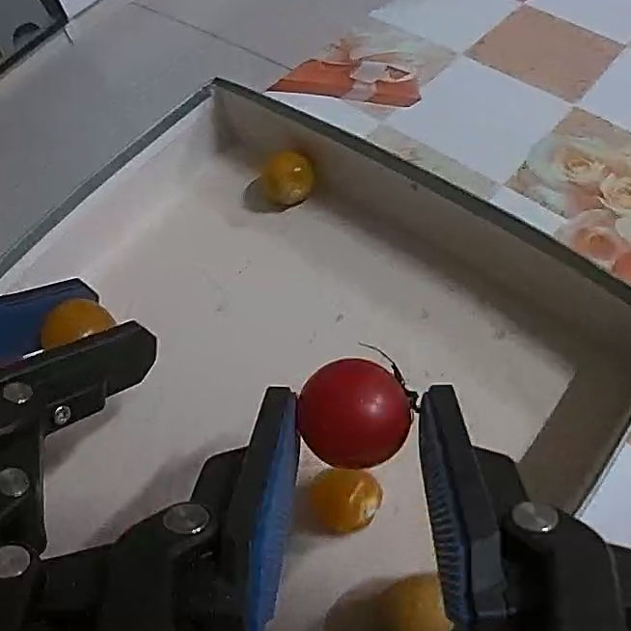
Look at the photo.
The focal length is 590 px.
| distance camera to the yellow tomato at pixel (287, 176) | 22.7 cm |
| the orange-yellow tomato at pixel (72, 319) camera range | 14.9 cm |
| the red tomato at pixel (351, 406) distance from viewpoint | 11.1 cm |
